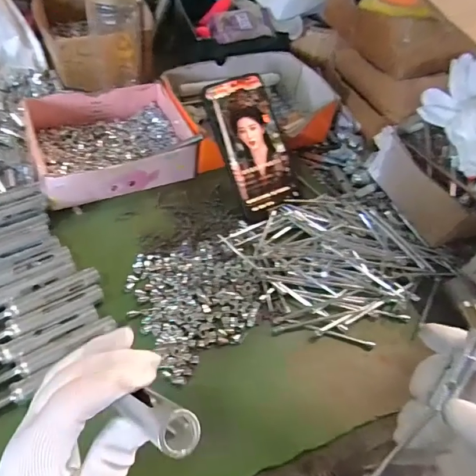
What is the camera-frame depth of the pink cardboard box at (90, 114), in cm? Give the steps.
Edges: (34, 164), (199, 134)
True size across the view ≈ 20.5 cm
Size in pixels = √((199 - 34)² + (164 - 134)²) = 168 px
Focal length ≈ 410 px
Distance = focal length × true size / size in pixels = 410 × 20.5 / 168 = 50.0 cm
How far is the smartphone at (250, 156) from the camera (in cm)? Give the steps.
Edges: (218, 82), (266, 218)
True size across the view ≈ 16.6 cm
Size in pixels = √((266 - 218)² + (218 - 82)²) = 144 px
Distance = focal length × true size / size in pixels = 410 × 16.6 / 144 = 47.3 cm
